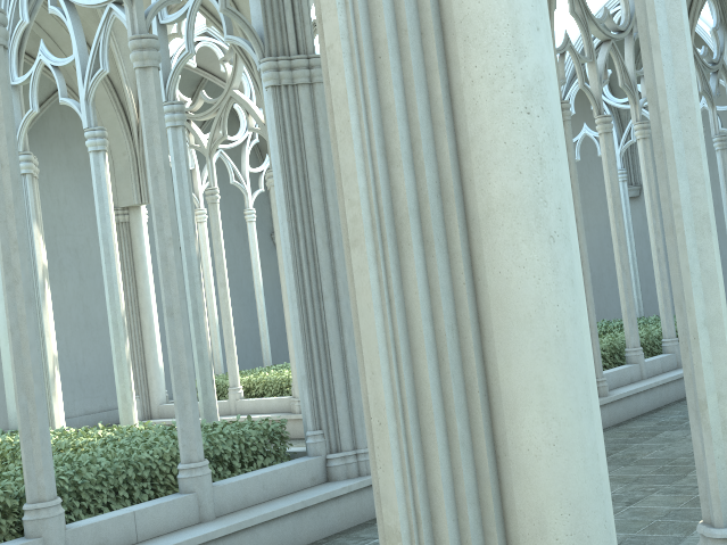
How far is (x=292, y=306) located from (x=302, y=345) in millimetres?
374

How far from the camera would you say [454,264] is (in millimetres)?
2349

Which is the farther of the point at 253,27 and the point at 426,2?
the point at 253,27

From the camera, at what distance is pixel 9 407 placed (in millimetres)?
11697

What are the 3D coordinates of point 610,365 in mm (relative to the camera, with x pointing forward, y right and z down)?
(13927, 3448, 1303)

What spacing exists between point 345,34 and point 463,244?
1.81ft

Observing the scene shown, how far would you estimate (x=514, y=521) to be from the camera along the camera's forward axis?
2.31 metres

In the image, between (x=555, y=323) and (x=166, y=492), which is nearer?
(x=555, y=323)

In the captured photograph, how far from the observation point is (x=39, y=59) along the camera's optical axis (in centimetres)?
1142

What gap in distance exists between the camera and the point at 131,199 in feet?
57.7

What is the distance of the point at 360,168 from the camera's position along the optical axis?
231cm

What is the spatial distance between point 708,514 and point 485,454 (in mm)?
1900

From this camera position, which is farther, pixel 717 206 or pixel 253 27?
pixel 717 206

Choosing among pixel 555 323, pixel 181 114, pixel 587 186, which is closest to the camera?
pixel 555 323

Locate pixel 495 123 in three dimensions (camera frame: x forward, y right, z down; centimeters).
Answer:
(231, 30, -34)

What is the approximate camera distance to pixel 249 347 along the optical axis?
83.9 feet

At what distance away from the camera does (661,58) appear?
380cm

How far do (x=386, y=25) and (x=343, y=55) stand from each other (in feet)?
0.40

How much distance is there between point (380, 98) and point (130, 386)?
29.6ft

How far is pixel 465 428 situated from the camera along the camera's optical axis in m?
2.33

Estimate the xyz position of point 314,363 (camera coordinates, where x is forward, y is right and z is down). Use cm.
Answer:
(878, -42, 79)

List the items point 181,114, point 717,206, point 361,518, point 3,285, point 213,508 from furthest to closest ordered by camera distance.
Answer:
point 717,206 → point 181,114 → point 361,518 → point 213,508 → point 3,285

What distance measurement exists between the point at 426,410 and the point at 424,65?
81 centimetres
